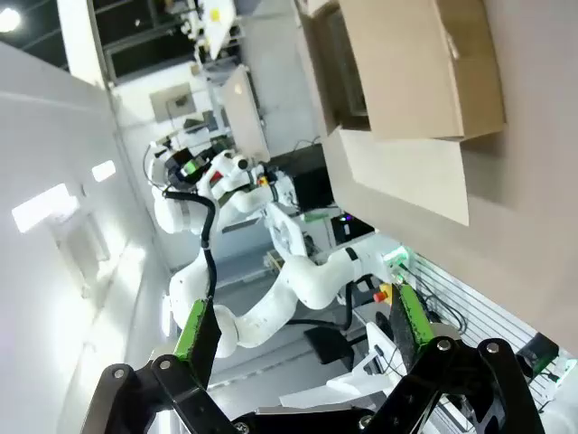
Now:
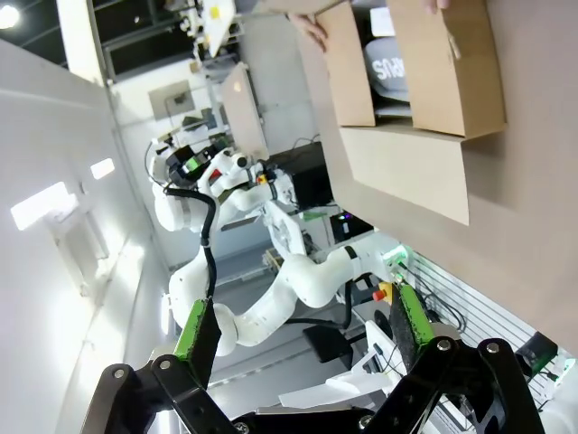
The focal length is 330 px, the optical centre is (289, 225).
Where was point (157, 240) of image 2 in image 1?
[158, 243]
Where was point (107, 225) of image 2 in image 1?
[109, 227]
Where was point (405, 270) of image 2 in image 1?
[406, 272]
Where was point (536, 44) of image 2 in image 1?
[534, 44]
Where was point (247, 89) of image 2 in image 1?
[248, 91]
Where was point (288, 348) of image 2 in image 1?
[289, 350]
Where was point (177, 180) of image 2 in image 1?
[176, 183]
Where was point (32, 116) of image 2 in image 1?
[34, 118]
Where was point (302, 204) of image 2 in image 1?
[304, 206]
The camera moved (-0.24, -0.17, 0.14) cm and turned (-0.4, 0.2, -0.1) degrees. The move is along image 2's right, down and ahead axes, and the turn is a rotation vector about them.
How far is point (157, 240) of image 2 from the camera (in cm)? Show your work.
Same point in image 1: (158, 243)
Lens distortion: too large to triangulate
Estimated depth ≈ 583.8 cm
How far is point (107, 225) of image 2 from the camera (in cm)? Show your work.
Same point in image 1: (109, 227)
Lens distortion: too large to triangulate
Estimated depth ≈ 363.9 cm
